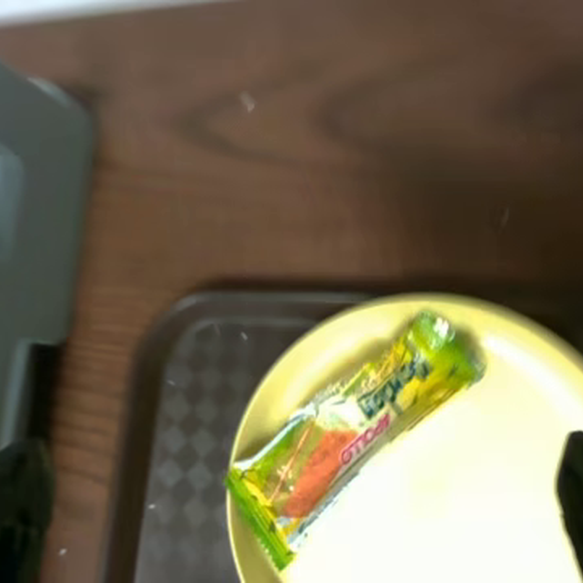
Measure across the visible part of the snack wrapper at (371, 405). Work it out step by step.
Physical size ≈ 13.5 cm
Edge pixels: (250, 524), (451, 327)
Apparent size = √((451 - 250)² + (524 - 327)²) = 281 px
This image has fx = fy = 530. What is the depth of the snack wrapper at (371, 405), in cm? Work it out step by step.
Depth = focal length · physical size / apparent size = 530 · 13.5 / 281 = 25.5 cm
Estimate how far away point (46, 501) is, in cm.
9.5
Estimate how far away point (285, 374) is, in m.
0.262
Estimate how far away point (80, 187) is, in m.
0.344
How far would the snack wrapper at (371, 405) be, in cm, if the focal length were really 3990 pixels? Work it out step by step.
Depth = focal length · physical size / apparent size = 3990 · 13.5 / 281 = 191.7 cm
